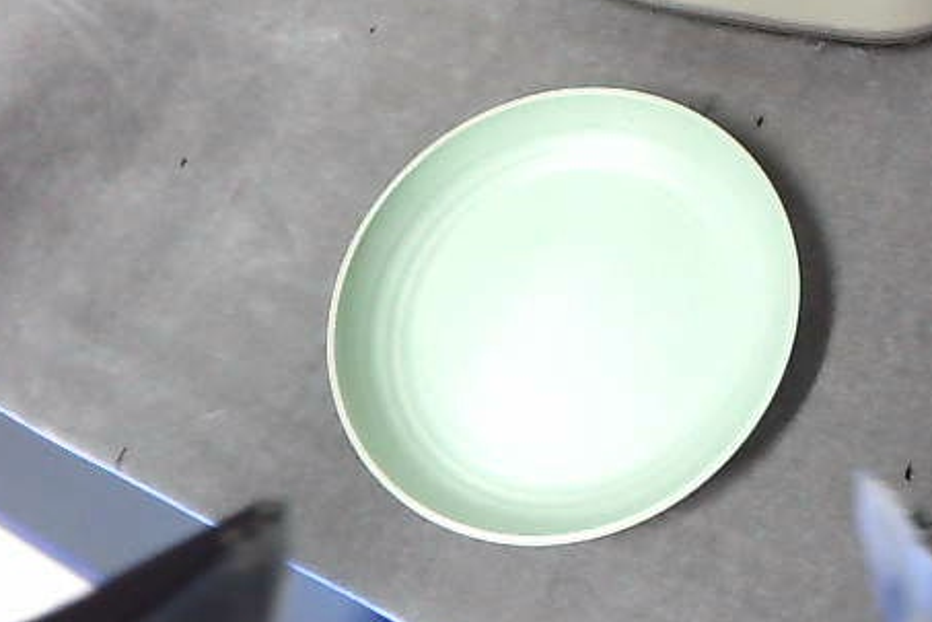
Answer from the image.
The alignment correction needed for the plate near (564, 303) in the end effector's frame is 0.8 centimetres left and 5.6 centimetres down.
